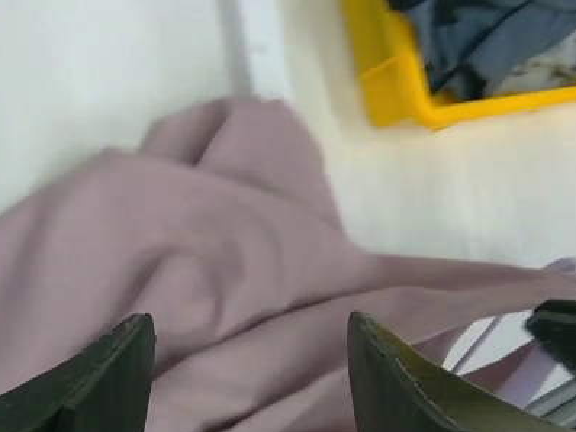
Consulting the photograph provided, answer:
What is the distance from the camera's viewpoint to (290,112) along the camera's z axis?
35.8 centimetres

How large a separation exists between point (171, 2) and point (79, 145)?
4.47 inches

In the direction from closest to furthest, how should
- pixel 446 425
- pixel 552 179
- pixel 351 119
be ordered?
pixel 446 425 < pixel 351 119 < pixel 552 179

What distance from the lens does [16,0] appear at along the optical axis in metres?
0.306

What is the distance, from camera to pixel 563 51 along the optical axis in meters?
0.532

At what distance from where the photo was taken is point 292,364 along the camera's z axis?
335mm

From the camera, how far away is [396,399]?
9.9 cm

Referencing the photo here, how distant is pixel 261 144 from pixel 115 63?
0.098 m

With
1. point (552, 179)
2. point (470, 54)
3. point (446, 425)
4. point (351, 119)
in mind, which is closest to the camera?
point (446, 425)

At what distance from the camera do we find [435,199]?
453mm

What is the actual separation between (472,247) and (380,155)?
112 mm

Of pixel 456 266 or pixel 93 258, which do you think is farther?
pixel 456 266

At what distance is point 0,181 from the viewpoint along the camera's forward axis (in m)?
0.285

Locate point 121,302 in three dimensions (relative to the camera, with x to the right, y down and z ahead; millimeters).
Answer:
(-88, 45, 289)

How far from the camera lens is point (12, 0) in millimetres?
305

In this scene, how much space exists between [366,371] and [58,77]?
261 mm

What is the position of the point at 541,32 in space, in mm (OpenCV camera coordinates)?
(212, -153, 501)

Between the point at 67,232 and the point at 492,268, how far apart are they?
250 millimetres

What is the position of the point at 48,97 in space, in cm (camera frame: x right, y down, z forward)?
(-13.2, -6.5, 30.6)

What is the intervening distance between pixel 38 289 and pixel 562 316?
243 mm

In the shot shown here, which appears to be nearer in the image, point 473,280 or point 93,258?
point 93,258

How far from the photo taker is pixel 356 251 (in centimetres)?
37.5

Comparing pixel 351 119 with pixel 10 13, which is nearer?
pixel 10 13
